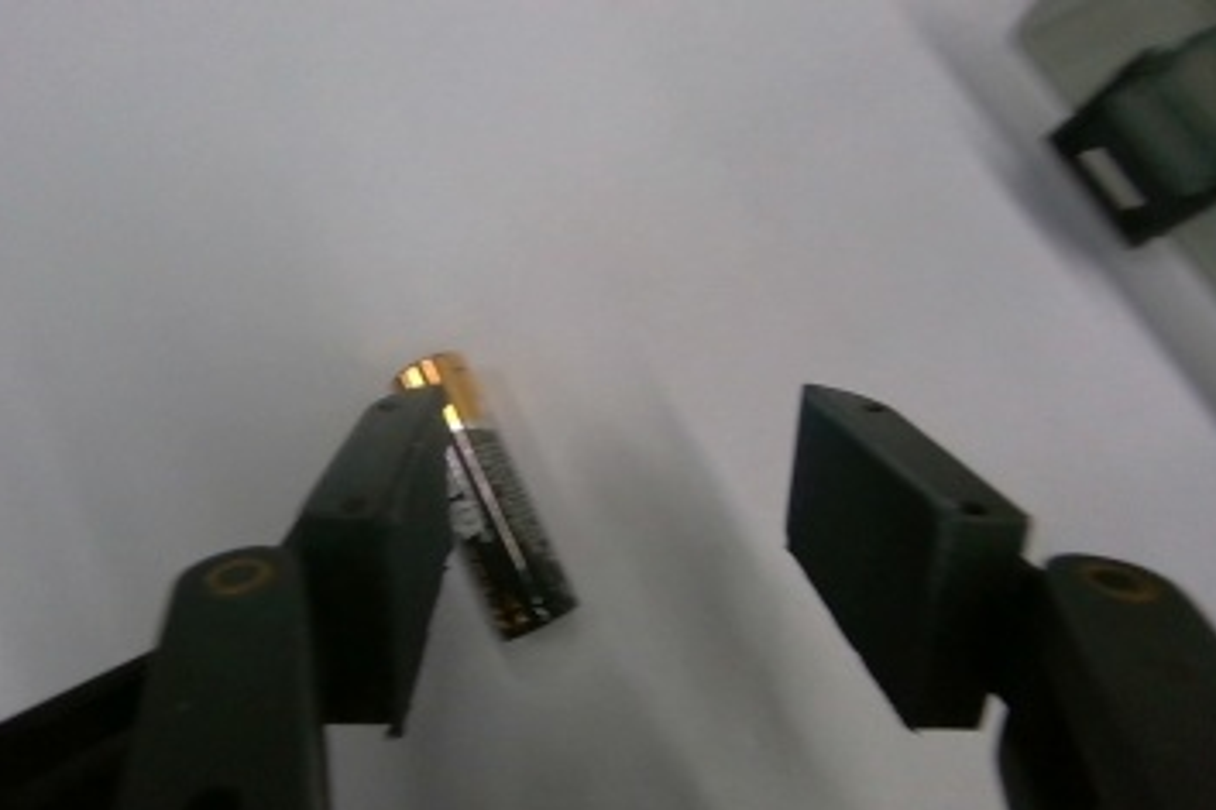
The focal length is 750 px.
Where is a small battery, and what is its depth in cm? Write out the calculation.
Location: (499, 533)
Edge pixels: (419, 360), (541, 625)
Apparent span = √((541 − 419)² + (625 − 360)²) = 292 px
Real span ≈ 5.1 cm
Depth = focal length × real span ÷ apparent span = 750 × 5.1 ÷ 292 = 13.1 cm
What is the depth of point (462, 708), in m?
0.13
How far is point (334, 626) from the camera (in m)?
0.07
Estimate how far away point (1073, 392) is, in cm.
13.6
